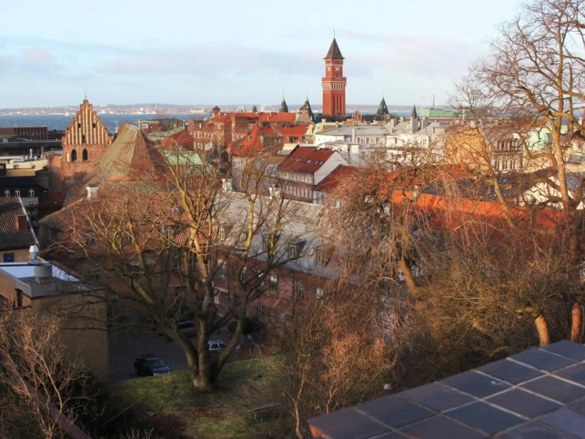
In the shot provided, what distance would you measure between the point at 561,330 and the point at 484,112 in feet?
19.5

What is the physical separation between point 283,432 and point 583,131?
32.6ft

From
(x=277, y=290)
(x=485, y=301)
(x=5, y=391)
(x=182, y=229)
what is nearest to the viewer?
(x=485, y=301)

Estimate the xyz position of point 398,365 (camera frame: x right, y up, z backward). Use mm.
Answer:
(2260, -3130, -15395)

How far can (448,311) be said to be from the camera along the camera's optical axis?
50.9 ft

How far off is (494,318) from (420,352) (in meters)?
1.73

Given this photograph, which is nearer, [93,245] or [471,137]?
[471,137]

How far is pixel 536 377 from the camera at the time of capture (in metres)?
4.82

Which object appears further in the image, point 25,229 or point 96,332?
point 25,229

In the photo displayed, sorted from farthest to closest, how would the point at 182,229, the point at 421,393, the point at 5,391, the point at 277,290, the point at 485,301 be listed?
1. the point at 277,290
2. the point at 182,229
3. the point at 5,391
4. the point at 485,301
5. the point at 421,393

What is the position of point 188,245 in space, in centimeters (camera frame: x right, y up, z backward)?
(-317, -79, -2179)

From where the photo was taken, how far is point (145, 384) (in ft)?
69.9

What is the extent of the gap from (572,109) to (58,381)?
14.4 meters

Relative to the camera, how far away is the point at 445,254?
1807 cm

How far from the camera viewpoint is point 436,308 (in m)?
15.8

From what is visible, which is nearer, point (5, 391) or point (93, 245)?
point (5, 391)

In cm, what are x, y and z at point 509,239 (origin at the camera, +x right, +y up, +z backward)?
(537, -51, -1787)

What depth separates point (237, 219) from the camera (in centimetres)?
3875

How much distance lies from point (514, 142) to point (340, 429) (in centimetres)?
1888

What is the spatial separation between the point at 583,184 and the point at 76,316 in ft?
48.5

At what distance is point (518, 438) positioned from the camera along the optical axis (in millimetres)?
3971

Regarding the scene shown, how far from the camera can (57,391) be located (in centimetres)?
1483

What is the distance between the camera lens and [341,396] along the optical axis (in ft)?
45.3
